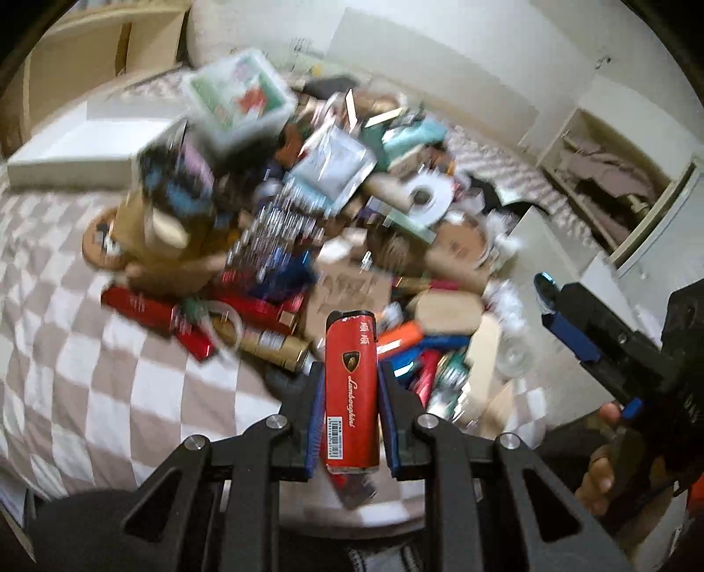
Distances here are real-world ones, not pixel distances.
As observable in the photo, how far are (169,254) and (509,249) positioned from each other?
408 millimetres

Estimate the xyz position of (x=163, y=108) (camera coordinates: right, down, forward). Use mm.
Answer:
(-363, -379, 330)

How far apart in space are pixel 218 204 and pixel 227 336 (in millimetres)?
96

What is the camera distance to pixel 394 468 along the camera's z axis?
64 mm

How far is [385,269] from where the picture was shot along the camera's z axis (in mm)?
289

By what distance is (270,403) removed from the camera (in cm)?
17.3

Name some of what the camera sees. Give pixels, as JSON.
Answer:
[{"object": "checked bedspread", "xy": [110, 352]}]

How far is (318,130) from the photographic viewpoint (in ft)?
0.872

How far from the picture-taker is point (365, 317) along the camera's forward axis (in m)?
0.118

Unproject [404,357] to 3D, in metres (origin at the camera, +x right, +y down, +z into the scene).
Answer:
(0.043, 0.043, 0.208)

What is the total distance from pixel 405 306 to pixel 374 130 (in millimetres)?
211

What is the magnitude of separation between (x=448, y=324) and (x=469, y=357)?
0.039m

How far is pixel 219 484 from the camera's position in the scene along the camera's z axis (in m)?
0.063

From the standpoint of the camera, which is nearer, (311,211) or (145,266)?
(145,266)

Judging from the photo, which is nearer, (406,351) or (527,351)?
(406,351)

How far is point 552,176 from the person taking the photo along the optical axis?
1164mm

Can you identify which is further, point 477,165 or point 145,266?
point 477,165

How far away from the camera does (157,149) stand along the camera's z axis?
0.462ft
